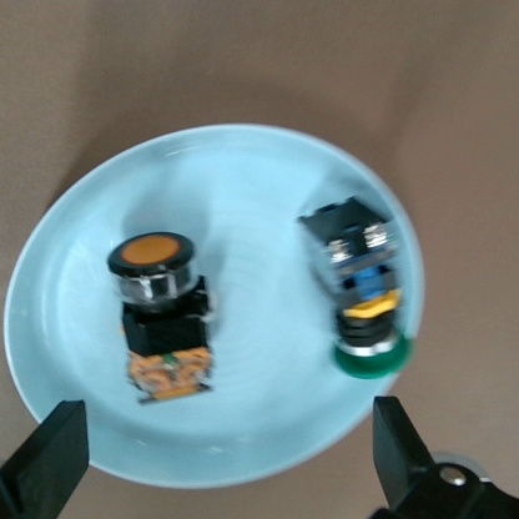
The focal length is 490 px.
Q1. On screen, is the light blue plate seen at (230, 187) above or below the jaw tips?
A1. Above

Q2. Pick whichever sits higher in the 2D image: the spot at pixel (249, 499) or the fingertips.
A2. The fingertips

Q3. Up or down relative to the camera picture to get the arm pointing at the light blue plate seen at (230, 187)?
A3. Up

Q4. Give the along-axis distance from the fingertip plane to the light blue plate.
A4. 53mm

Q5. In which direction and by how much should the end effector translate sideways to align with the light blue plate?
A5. Left 4mm

